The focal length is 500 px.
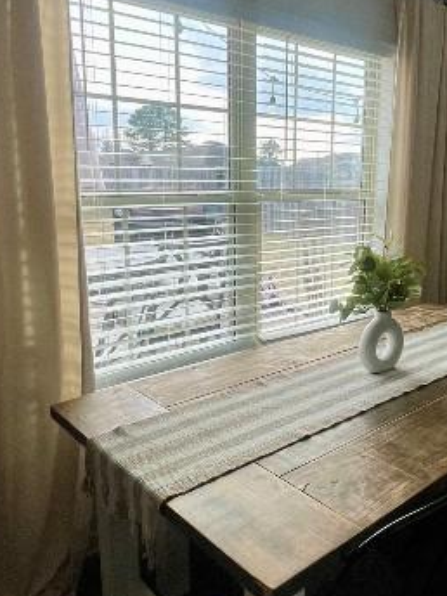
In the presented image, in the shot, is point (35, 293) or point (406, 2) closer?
point (35, 293)

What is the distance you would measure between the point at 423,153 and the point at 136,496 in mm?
2347

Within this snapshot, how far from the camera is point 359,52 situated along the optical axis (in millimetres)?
2469

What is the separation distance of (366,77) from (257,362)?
1723 millimetres

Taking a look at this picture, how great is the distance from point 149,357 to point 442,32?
2340 mm

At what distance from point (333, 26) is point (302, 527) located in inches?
87.0

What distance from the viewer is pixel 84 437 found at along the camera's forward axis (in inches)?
51.5

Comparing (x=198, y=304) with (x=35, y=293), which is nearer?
(x=35, y=293)

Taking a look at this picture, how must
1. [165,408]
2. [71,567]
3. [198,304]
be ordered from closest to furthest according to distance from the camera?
1. [165,408]
2. [71,567]
3. [198,304]

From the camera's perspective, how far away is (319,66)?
234cm

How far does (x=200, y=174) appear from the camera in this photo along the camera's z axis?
2045mm

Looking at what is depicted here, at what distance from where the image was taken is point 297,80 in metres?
2.27

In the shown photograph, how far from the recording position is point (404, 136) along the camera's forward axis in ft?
8.35

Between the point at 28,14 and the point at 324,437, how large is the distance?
145cm

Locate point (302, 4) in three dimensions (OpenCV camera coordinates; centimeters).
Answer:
(37, -132, 218)

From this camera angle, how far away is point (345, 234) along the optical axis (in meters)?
2.65

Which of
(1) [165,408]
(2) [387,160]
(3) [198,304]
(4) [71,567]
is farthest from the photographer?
(2) [387,160]

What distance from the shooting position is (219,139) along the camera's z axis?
208 cm

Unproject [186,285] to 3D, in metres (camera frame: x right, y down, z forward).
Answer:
(-0.14, -0.06, 2.10)

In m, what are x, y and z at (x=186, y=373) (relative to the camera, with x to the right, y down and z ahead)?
(-0.11, 0.25, 1.70)

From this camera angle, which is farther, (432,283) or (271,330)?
(432,283)

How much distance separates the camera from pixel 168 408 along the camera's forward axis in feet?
4.75

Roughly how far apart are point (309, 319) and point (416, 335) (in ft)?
2.14
